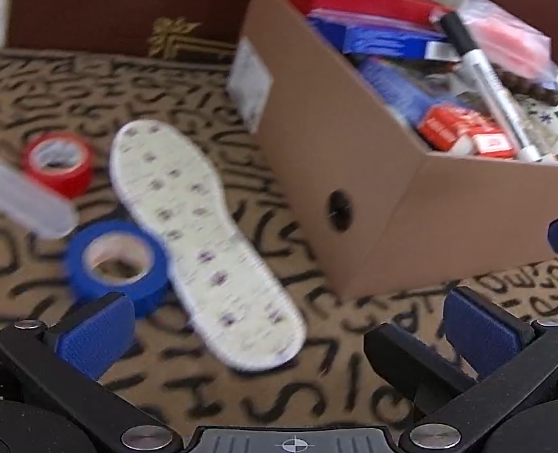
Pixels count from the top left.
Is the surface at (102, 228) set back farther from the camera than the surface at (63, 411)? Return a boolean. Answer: True
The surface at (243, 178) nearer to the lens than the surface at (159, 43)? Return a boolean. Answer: True
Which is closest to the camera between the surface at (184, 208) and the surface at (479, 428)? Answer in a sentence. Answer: Comparing how far the surface at (184, 208) and the surface at (479, 428) are from the camera, the nearer is the surface at (479, 428).
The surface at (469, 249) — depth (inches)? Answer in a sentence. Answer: The z-distance from the camera to the surface at (469, 249) is 12.8 inches.
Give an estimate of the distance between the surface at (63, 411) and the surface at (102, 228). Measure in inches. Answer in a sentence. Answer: The segment joining the surface at (63, 411) and the surface at (102, 228) has a length of 8.3 inches.
